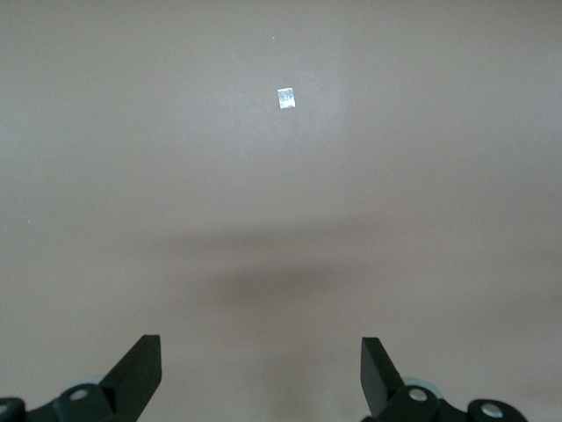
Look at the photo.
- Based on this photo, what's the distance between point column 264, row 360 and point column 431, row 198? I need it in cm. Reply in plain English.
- approx 41.4 cm
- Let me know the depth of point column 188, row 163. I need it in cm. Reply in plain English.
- About 55.8 cm.
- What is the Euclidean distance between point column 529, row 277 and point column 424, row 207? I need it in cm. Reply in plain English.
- 24.0 cm
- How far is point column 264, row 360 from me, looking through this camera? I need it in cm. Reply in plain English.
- The camera is 62.3 cm from point column 264, row 360.
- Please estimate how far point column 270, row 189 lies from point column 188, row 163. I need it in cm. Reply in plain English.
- 14.1 cm
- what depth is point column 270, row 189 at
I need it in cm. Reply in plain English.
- Roughly 57.0 cm.
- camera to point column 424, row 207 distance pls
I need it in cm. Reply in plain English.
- 58.3 cm from the camera.
